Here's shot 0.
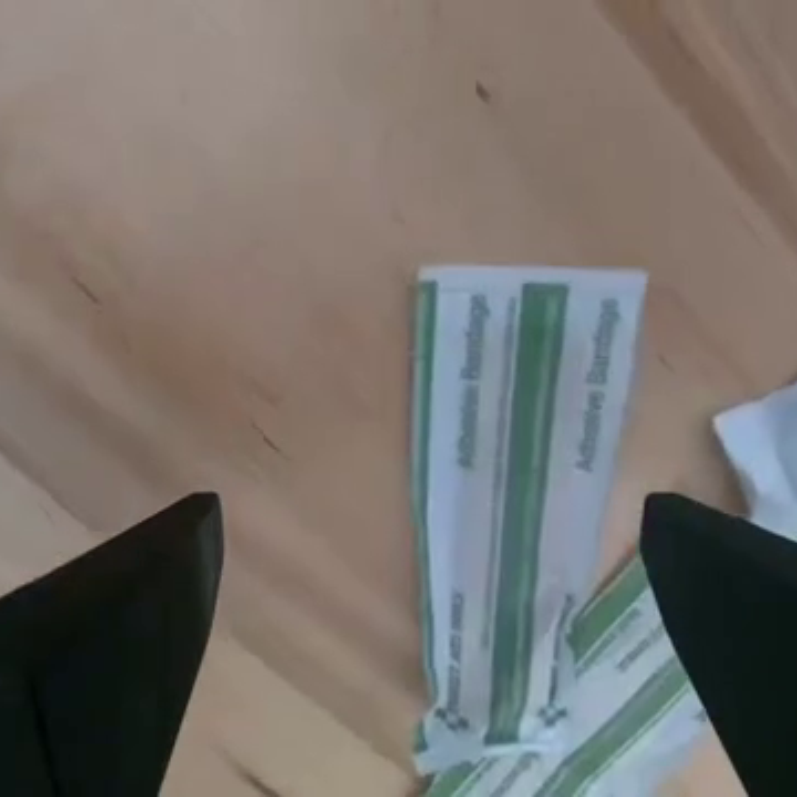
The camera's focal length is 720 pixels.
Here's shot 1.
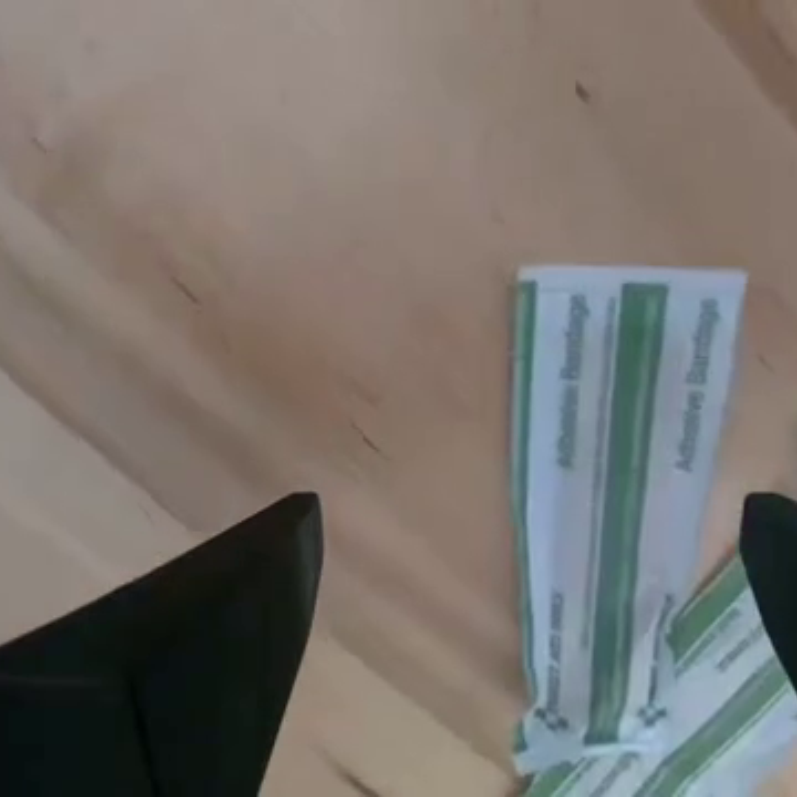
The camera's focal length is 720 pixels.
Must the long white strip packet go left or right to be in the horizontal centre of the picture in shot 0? Left
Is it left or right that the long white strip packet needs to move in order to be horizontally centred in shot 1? Left
